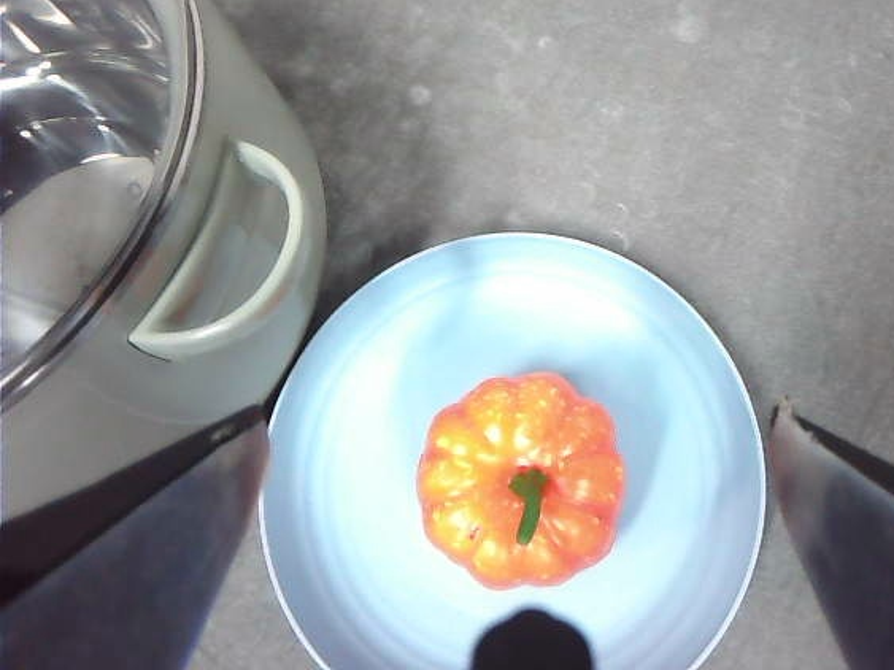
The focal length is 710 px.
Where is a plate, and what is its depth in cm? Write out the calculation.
Location: (667, 369)
Edges: (513, 234), (513, 612)
Span in the image = 612 − 234 = 378 px
True span ≈ 15.7 cm
Depth = focal length × true span ÷ span in the image = 710 × 15.7 ÷ 378 = 29.5 cm
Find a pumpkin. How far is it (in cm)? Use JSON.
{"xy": [523, 477], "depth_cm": 25.0}
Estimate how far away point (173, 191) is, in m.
0.213
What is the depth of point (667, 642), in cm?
27.5
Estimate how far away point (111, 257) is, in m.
0.204
